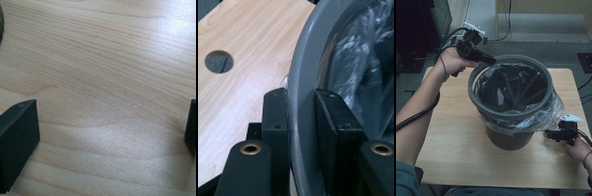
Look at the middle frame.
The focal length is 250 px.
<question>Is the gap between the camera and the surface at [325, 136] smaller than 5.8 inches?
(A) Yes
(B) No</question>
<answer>(A) Yes</answer>
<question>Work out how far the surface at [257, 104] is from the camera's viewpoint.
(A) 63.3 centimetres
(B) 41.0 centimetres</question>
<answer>(B) 41.0 centimetres</answer>
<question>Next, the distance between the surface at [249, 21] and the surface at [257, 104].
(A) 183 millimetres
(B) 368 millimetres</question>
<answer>(A) 183 millimetres</answer>
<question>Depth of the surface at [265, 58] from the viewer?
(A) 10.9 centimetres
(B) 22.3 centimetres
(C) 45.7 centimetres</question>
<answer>(C) 45.7 centimetres</answer>
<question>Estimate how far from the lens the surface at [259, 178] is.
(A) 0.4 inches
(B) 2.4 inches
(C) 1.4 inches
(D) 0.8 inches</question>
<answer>(B) 2.4 inches</answer>
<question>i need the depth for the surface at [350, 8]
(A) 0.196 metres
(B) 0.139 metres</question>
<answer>(B) 0.139 metres</answer>
